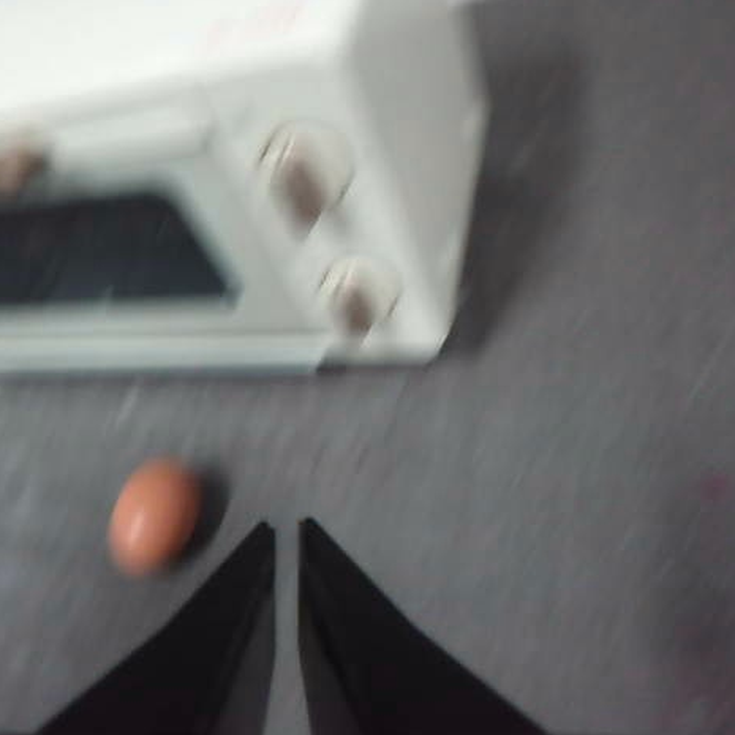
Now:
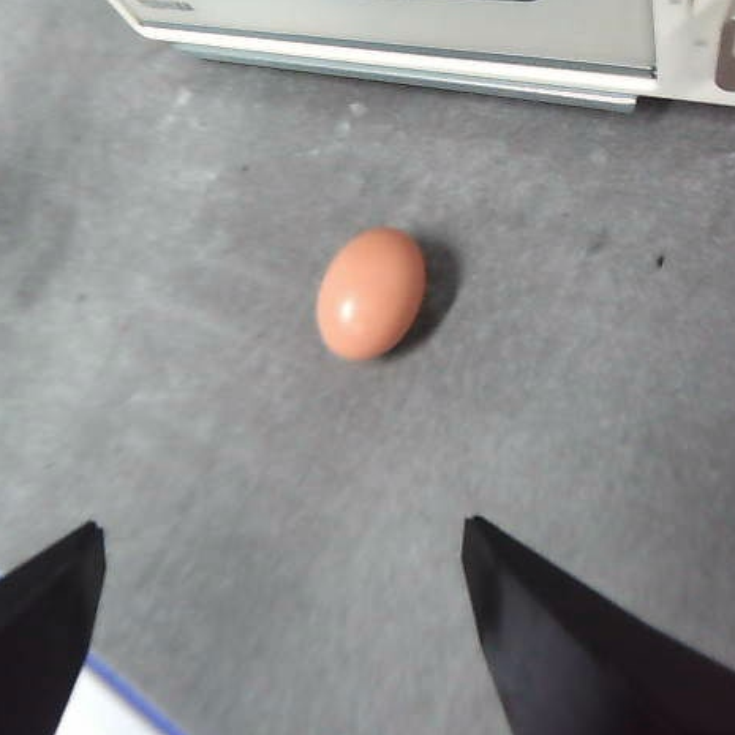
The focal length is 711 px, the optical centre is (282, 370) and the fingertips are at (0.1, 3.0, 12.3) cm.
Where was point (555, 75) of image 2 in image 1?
[264, 347]
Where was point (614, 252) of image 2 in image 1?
[330, 459]
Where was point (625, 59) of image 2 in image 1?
[304, 327]
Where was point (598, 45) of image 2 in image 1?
[285, 322]
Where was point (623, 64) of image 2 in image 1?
[305, 332]
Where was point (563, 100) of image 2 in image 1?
[275, 365]
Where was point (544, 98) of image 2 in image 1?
[262, 367]
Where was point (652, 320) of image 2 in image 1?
[361, 500]
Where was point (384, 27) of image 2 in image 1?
[141, 336]
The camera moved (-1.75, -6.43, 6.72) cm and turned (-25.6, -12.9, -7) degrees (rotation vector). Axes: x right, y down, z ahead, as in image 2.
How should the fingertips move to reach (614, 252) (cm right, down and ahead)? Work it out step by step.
In image 1: (330, 459)
Lens distortion: small
Corrected for the turn = (330, 459) rotated by (25.6, 12.9, 7) degrees = (513, 145)
Disparity in y = 145 - 252 = -107 px
Pixels from centre = 145 - 370 = -225 px
Depth = (focal length * move down - pixels from centre * move ahead) / disparity = (711 * (-6.43) - (-225) * 6.72) / (-107) = (-4571.73 - (-1512)) / (-107) = -3059.73 / (-107) = 28.6 cm
Right of the camera ≈ 13.2 cm
Down from the camera ≈ -4.7 cm
From the fingertips = (right, down, depth) - fingertips = (13.2, -4.7, 28.6) - (0.1, 3.0, 12.3) = (13.1, -7.7, 16.3) cm
Between the fingers? no
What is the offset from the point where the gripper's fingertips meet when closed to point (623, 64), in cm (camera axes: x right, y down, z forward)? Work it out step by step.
In image 1: (305, 332)
Lens distortion: small
Corrected for the turn = (305, 332) rotated by (25.6, 12.9, 7) degrees = (514, -13)
Disparity in x = 514 - 623 = -109 px
Pixels from centre = 514 - 282 = 232 px
Depth = (focal length * move right - pixels from centre * move ahead) / disparity = (711 * (-1.75) - 232 * 6.72) / (-109) = (-1244.25 - 1559.04) / (-109) = -2803.29 / (-109) = 25.7 cm
Right of the camera = (x - centre x) * depth / focal length = (623 - 282) * 25.7 / 711 = 12.3 cm
Down from the camera = (y - centre y) * depth / focal length = (64 - 370) * 25.7 / 711 = -11.1 cm
From the fingertips = (right, down, depth) - fingertips = (12.3, -11.1, 25.7) - (0.1, 3.0, 12.3) = (12.2, -14.1, 13.4) cm
Between the fingers? no
